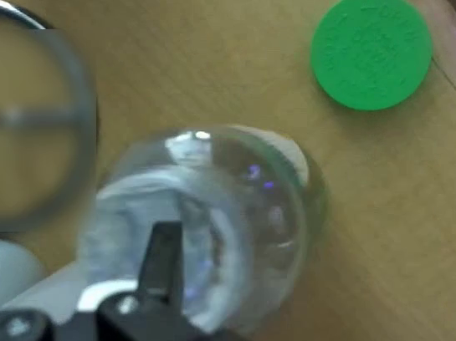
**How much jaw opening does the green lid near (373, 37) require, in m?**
0.058 metres

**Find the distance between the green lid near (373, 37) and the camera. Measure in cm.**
30.3 centimetres

